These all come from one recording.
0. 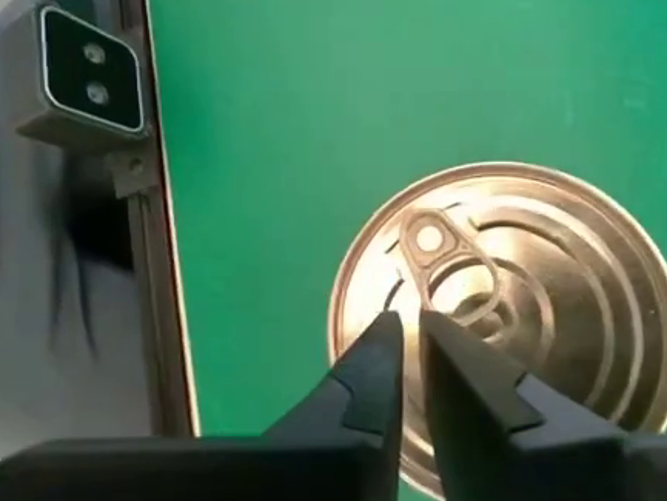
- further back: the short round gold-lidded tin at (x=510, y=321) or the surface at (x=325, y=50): surface at (x=325, y=50)
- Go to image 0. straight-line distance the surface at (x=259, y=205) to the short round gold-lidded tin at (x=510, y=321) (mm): 117
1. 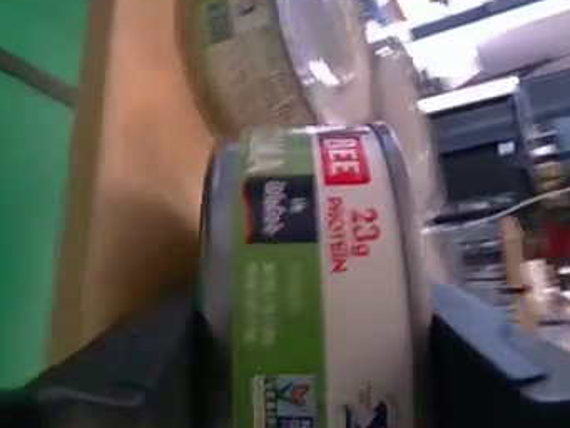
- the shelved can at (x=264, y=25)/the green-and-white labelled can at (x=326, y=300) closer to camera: green-and-white labelled can
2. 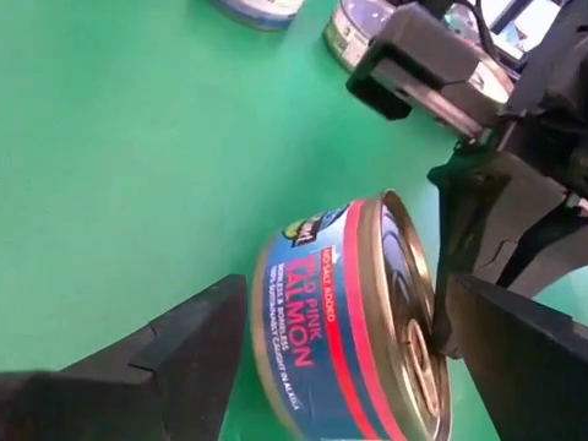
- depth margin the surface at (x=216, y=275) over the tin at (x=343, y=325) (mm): 62
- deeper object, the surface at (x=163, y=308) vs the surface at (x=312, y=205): surface at (x=312, y=205)
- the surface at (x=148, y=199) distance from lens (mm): 180
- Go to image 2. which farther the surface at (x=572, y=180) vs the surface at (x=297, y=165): surface at (x=297, y=165)
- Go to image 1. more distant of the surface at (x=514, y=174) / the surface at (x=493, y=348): surface at (x=514, y=174)
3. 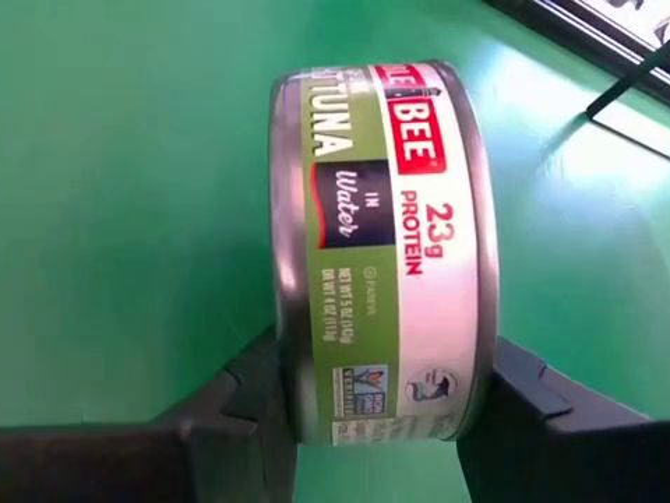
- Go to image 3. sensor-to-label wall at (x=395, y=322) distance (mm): 66
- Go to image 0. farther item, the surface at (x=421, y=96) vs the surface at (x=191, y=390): surface at (x=191, y=390)
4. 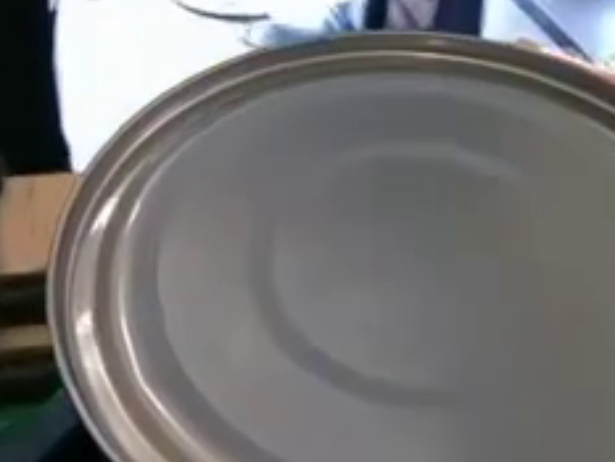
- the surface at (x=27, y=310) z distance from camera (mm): 446
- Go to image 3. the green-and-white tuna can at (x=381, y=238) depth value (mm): 65
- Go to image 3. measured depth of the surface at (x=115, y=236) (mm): 131
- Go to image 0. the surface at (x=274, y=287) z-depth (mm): 195
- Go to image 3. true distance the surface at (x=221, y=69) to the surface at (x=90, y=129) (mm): 62
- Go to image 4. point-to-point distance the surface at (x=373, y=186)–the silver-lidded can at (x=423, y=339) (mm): 21
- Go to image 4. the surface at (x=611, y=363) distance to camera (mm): 86
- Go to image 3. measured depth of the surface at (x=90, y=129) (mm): 143
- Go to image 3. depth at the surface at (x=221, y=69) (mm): 183
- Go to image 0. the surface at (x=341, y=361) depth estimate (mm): 81
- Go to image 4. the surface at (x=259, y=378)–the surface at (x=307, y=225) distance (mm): 20
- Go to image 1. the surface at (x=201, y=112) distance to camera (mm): 164
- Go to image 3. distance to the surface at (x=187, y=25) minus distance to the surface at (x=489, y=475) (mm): 111
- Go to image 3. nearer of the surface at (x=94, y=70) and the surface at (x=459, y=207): surface at (x=459, y=207)
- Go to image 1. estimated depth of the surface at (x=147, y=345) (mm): 68
